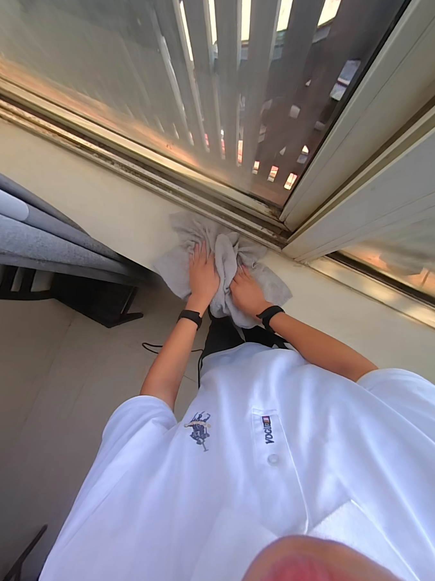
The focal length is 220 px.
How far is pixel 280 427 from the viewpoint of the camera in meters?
0.234

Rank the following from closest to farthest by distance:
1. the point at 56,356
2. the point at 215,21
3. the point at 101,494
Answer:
the point at 101,494
the point at 215,21
the point at 56,356

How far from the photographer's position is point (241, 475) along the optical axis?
7.48 inches

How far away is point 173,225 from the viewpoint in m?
0.666

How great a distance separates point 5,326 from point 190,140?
1.994 metres

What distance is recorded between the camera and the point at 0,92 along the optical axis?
0.688 meters

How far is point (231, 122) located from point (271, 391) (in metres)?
1.788

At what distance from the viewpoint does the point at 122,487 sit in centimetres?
22.1

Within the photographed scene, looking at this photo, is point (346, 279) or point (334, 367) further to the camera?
point (346, 279)

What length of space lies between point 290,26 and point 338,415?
136.0cm

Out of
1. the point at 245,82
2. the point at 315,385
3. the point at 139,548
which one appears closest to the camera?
the point at 139,548

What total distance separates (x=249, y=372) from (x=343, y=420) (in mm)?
163

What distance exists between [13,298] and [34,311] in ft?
1.268

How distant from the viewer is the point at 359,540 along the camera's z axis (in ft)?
0.450

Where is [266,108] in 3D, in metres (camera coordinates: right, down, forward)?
(0.294, -1.093, 1.323)

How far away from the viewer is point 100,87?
1.521 m

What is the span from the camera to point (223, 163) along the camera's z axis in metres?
2.014

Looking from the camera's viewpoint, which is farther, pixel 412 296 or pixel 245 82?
pixel 245 82

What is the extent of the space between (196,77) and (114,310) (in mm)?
1459

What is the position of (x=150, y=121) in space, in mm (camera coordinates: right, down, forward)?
(-567, -1437, 1875)

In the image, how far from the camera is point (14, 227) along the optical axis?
0.383 m

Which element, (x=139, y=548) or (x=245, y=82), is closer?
(x=139, y=548)

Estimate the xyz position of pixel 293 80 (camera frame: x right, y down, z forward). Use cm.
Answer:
(36.7, -100.9, 105.9)
